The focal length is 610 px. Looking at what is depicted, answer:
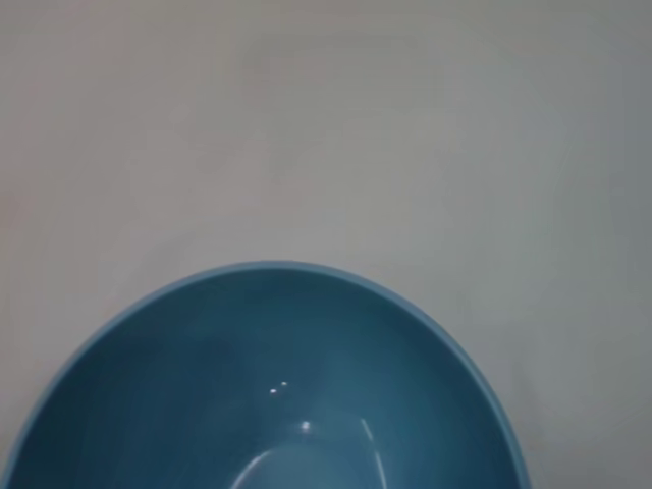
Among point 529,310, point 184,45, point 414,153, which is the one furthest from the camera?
point 184,45

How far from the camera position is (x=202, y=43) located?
339mm

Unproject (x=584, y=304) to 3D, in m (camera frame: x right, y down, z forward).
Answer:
(0.099, 0.023, 0.246)

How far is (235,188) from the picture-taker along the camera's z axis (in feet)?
0.957

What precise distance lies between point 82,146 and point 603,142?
25.1cm

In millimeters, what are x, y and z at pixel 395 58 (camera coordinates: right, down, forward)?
(32, -96, 317)

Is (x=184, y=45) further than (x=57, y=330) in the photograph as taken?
Yes

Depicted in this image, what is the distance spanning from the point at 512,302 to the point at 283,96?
6.04 inches

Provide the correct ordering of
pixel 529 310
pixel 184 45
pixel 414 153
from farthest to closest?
pixel 184 45, pixel 414 153, pixel 529 310

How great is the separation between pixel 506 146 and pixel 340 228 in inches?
3.39

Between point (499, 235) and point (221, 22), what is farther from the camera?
point (221, 22)

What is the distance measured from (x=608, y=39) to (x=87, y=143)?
26.5cm

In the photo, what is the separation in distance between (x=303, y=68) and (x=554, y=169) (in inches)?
5.35

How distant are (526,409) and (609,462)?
0.032m

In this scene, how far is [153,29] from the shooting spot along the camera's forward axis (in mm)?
349

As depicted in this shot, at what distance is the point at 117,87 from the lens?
1.088 feet

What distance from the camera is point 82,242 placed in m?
0.288

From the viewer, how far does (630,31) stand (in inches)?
12.07

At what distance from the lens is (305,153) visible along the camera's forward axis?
0.297 meters

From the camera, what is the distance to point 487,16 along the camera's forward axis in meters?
0.322

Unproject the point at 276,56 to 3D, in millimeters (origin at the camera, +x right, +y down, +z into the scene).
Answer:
(-30, -100, 328)

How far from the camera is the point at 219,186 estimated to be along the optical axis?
0.294m

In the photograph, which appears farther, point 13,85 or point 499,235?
point 13,85
